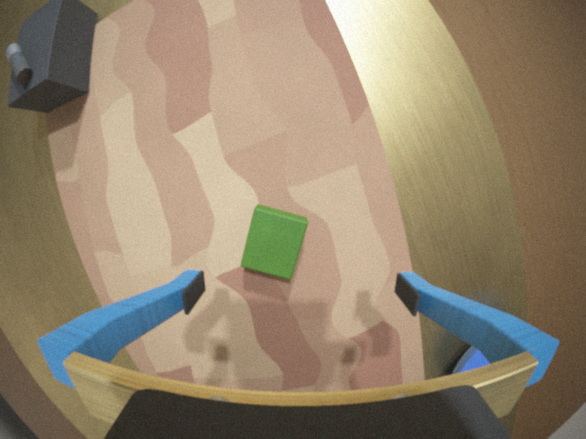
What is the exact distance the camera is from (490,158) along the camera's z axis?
0.577ft

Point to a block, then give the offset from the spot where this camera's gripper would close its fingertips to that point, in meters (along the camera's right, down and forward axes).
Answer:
(274,241), offset (-0.016, -0.016, 0.047)

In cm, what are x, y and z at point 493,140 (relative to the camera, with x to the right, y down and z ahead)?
(17.0, -6.7, 17.3)

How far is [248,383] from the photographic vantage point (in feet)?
0.69

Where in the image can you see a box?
[58,58]

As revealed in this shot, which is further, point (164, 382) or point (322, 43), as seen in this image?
point (322, 43)

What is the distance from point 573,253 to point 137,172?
203.5cm

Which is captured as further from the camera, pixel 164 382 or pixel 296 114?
pixel 296 114

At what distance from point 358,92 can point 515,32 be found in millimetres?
1510

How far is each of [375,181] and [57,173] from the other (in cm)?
27.8

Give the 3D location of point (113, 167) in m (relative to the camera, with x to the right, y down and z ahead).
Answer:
(-0.144, -0.041, 0.176)

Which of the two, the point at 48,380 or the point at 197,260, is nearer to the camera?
the point at 197,260

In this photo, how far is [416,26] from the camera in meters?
0.16

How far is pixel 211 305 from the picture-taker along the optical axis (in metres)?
0.20

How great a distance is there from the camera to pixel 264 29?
15.9 centimetres

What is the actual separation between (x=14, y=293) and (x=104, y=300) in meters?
0.19

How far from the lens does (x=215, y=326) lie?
200mm

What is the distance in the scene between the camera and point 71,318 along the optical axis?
0.667ft

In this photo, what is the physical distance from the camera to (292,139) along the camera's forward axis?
0.17 metres
